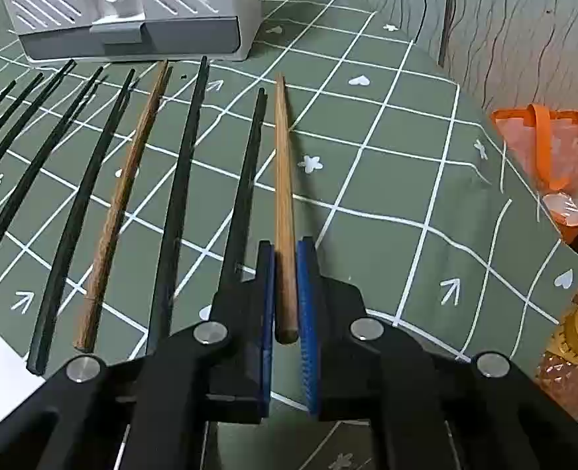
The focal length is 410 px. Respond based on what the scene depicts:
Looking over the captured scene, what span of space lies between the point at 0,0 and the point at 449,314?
1006mm

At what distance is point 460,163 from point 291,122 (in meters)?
0.109

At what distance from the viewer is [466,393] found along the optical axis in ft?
0.235

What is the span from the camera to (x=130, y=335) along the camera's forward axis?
17.2 centimetres

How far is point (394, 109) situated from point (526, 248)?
0.125 m

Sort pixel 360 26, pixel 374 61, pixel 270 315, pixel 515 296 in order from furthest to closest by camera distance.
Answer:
1. pixel 360 26
2. pixel 374 61
3. pixel 515 296
4. pixel 270 315

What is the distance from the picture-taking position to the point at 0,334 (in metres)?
0.168

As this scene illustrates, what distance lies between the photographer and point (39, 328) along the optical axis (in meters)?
0.169

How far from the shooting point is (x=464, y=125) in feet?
0.791

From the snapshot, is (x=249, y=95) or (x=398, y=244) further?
(x=249, y=95)

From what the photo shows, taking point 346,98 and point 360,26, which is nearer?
point 346,98

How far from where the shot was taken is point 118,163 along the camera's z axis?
0.772 feet

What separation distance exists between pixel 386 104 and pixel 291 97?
0.217 ft

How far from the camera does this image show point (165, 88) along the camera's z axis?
28.4 cm

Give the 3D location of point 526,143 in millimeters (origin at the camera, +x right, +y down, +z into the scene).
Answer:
(348, -118, 511)

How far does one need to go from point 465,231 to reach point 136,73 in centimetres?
27.4

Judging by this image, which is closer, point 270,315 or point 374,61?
point 270,315

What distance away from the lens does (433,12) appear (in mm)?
578

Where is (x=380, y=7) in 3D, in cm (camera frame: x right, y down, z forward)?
(16.3, -38.8, 61.5)

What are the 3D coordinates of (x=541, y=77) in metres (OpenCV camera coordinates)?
(0.440, -0.249, 0.565)

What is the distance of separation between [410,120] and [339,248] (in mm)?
110

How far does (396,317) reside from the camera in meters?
0.172

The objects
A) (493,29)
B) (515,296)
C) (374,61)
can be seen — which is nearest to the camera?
(515,296)
